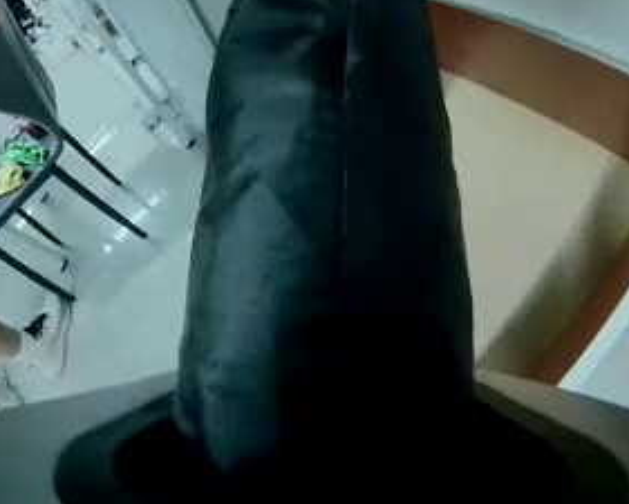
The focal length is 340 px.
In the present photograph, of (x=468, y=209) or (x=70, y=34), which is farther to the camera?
(x=70, y=34)

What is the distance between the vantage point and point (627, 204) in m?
0.238

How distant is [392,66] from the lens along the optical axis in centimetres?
8.4

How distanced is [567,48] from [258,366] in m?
0.252

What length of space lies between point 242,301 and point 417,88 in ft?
0.245

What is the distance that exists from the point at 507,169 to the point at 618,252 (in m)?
0.136

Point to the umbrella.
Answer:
(316, 193)

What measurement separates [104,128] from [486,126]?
1.802 metres

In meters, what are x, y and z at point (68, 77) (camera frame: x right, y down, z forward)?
(-1.833, -1.202, 1.998)

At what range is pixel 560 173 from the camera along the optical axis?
27.3 cm

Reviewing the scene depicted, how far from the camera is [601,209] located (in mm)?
253

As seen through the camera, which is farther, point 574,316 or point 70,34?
point 70,34

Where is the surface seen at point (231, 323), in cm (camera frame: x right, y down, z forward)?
(-2.1, 1.8, 8.5)

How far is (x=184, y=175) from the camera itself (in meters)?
1.185

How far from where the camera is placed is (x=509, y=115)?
0.299 meters

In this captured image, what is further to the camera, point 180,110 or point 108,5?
point 180,110

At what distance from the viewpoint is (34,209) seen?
1490 mm

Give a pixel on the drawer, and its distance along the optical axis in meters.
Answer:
(549, 193), 0.280 meters

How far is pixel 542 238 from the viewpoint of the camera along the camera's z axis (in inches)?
11.19
